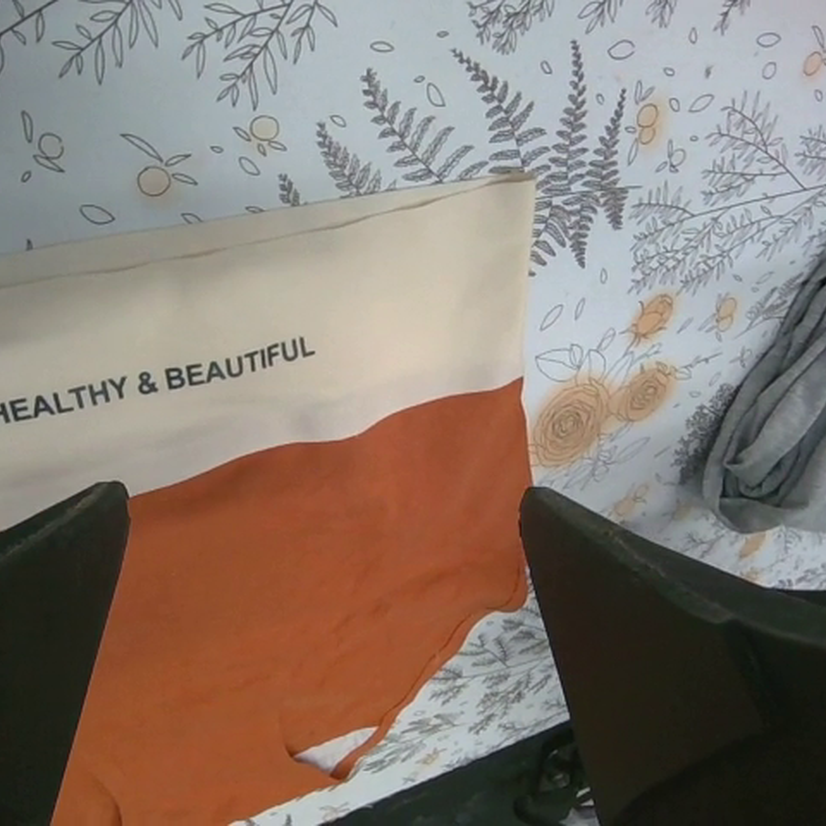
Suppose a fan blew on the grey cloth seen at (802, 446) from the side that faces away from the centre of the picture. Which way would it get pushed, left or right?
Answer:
left
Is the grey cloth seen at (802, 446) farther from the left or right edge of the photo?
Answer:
left
